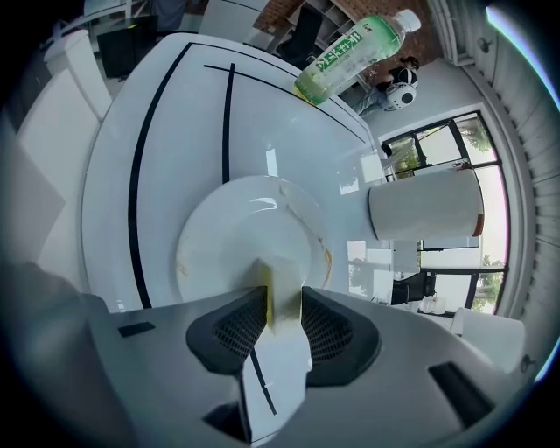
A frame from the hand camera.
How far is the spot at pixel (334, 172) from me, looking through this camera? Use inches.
Roughly 7.0 inches.
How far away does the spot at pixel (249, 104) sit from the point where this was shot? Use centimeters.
Roughly 12.0 centimeters.
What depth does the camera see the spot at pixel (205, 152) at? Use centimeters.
Roughly 9.7 centimeters.
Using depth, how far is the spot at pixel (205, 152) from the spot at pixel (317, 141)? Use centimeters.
Roughly 14.5 centimeters.
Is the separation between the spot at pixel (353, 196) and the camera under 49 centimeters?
Yes.
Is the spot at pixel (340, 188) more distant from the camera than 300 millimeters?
No.
